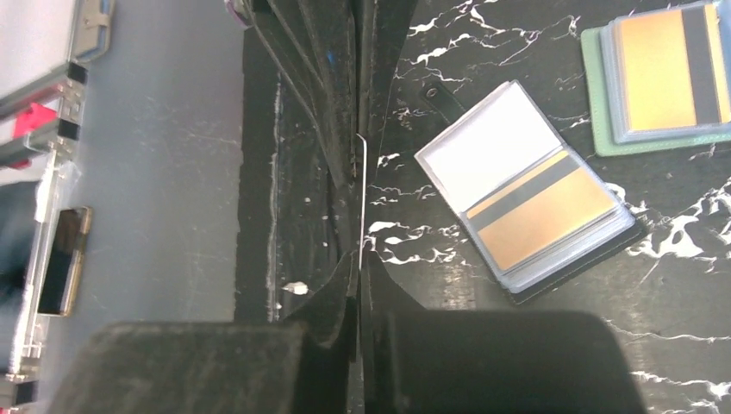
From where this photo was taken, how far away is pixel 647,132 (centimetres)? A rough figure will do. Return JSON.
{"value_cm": 25}

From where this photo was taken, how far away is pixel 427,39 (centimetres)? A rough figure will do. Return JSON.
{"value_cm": 36}

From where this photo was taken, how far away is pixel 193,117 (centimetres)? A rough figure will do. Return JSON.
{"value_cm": 50}

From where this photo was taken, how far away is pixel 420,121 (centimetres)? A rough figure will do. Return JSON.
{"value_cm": 35}

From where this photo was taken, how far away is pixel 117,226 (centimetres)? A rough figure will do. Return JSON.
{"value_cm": 53}

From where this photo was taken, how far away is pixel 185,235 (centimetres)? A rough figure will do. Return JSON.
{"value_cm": 46}

